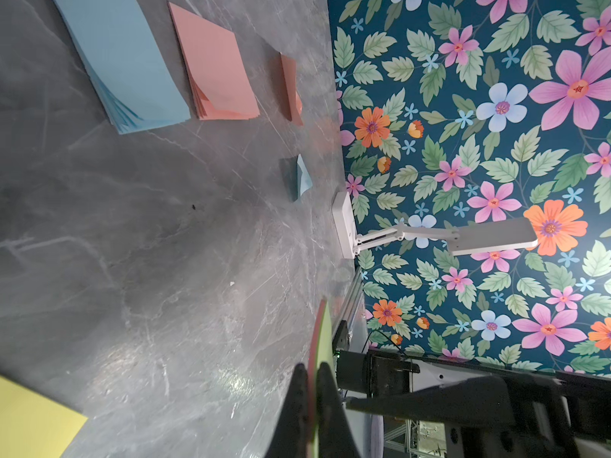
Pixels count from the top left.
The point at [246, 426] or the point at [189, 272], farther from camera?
point at [246, 426]

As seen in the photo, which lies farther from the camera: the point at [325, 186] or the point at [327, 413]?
point at [325, 186]

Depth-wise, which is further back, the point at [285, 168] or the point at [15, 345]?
point at [285, 168]

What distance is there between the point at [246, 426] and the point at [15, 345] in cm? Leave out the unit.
21.0

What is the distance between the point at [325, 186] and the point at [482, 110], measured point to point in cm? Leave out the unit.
38.3

